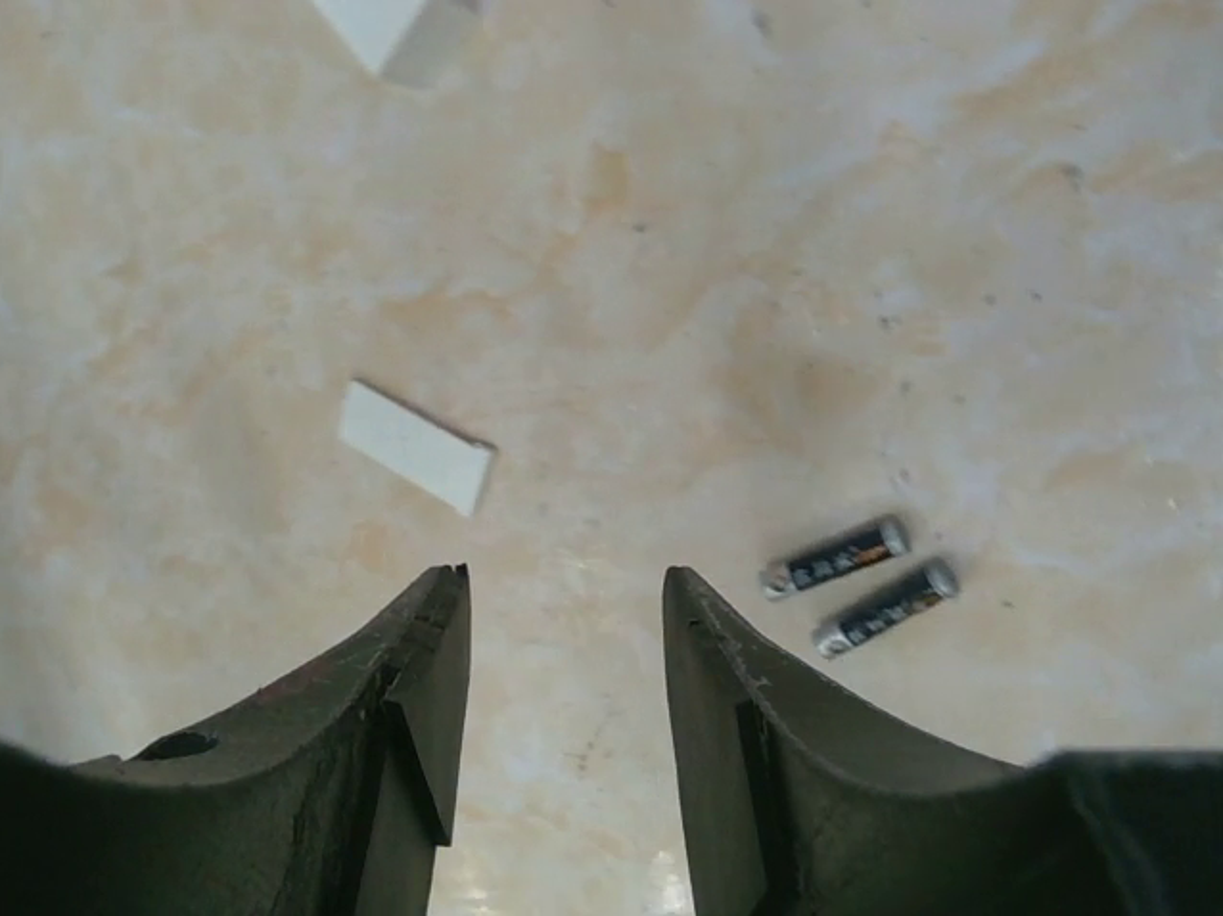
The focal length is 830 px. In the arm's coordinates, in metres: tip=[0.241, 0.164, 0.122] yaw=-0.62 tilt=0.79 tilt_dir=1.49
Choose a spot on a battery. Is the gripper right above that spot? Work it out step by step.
Battery: pixel (924, 589)
Spot straight below the gripper: (738, 468)
Gap right in the image ≈ 0.054 m
Gap up in the image ≈ -0.026 m
Image right, in the arm's axes = (cos(yaw), sin(yaw)) = (cos(-0.62), sin(-0.62)) = (0.814, -0.581)
Image up, in the arm's axes = (-sin(yaw), cos(yaw)) = (0.581, 0.814)
Move = gap right · image right + gap up · image up = 0.054 · (0.814, -0.581) + (-0.026) · (0.581, 0.814) = (0.029, -0.053) m
New position = tip + move = (0.241, 0.164) + (0.029, -0.053) = (0.270, 0.111) m
Distance to move = √(0.029² + (-0.053)²) = 0.060 m
Lined up (within 0.02 m)? 0.060 ≥ 0.02, so no
